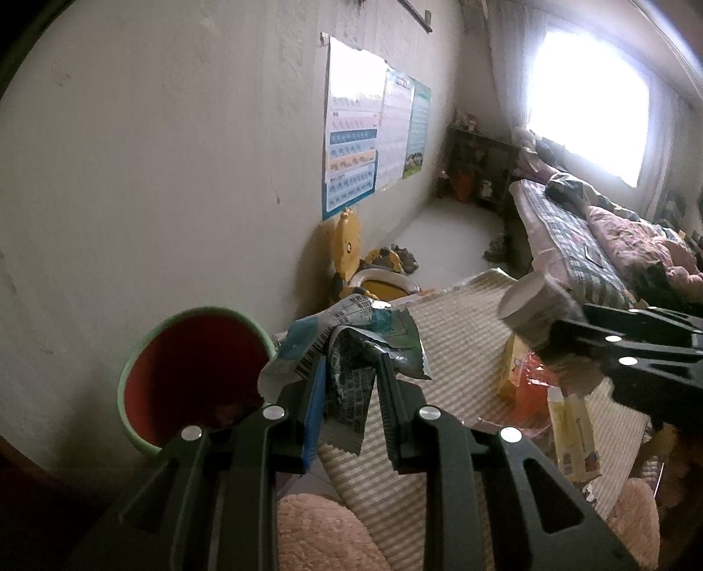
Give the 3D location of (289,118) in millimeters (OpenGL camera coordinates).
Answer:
(-144, 413, -518)

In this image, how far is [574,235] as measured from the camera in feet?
2.613

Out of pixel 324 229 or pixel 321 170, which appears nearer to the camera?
pixel 321 170

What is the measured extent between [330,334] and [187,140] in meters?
0.440

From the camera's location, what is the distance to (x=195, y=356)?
0.396m

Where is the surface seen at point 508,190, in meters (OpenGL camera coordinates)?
(1.415, 0.955, -2.014)

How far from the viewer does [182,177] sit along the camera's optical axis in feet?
1.189

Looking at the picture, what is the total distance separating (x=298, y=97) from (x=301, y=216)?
13.09 inches

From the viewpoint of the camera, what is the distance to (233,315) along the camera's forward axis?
36.5 cm

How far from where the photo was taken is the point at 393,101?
92.1 cm

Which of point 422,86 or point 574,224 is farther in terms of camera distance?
point 422,86

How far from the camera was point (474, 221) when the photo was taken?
200.4 cm

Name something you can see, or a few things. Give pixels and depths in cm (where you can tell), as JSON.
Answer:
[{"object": "bed", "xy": [567, 237], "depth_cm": 74.5}, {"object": "window", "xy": [589, 105]}, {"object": "white floor", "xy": [447, 232], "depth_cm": 176.8}]

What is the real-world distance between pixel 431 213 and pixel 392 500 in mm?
2072

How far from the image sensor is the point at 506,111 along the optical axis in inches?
71.15

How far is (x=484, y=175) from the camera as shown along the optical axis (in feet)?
7.237

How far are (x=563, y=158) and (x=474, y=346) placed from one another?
8.653ft
